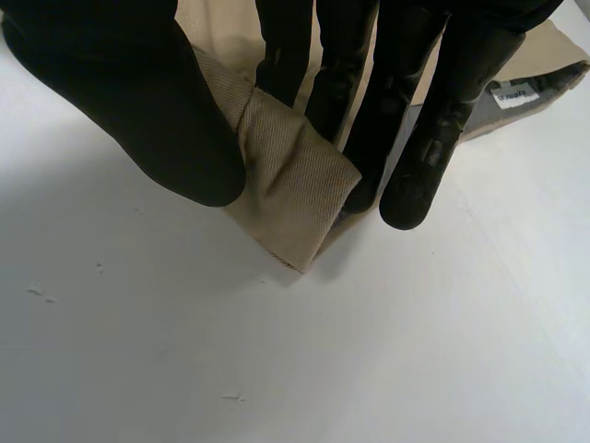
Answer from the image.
Estimate depth: the point at column 147, row 404. ~112 millimeters.
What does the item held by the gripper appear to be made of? It appears to be made of woven fabric.
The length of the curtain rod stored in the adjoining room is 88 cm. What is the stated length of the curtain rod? 88 cm
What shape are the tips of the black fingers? The tips of the black fingers are rounded.
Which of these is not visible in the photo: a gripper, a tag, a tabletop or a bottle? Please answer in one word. Bottle
Camera-to-point at column 548, row 332 range? ~203 millimeters.
Which of these is closer to the viewer: the smooth white table at column 277, row 370 or the small white label at column 515, row 95? The smooth white table.
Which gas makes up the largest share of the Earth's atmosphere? Nitrogen
